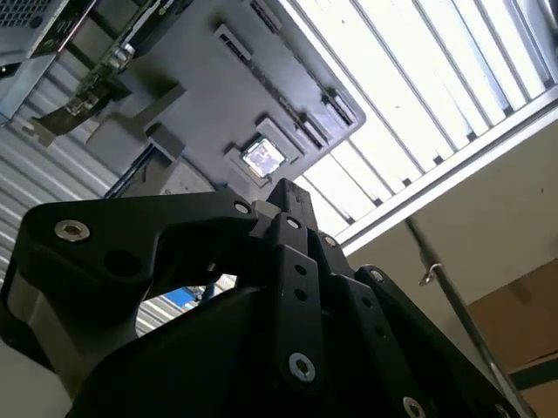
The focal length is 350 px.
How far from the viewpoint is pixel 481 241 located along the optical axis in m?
1.410

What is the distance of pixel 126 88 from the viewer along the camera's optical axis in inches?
13.11

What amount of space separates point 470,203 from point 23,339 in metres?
1.471

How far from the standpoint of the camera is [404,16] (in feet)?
0.999

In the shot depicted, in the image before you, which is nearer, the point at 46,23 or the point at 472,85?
the point at 46,23

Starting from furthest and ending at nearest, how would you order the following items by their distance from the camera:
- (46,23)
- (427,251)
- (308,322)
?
1. (427,251)
2. (46,23)
3. (308,322)

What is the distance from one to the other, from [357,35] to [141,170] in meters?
0.229

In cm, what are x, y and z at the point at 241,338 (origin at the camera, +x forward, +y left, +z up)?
(7.2, 0.8, -2.7)

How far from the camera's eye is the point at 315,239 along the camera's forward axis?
0.404ft

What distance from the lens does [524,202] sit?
131.1 centimetres

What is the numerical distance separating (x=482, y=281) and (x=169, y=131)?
1609 mm

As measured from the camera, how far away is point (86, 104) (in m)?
0.285

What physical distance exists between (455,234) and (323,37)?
130.1cm

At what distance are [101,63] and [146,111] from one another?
4.9 cm

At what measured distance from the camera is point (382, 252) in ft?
4.783

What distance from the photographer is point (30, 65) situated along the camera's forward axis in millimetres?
320

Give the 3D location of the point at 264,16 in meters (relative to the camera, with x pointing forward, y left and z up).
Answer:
(0.287, 0.012, 0.162)

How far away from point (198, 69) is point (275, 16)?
86 millimetres

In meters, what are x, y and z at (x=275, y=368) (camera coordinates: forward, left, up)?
(0.060, 0.000, -0.028)

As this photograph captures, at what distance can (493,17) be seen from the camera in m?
0.304

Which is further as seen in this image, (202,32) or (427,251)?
(427,251)

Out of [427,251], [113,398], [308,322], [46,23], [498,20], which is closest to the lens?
[113,398]
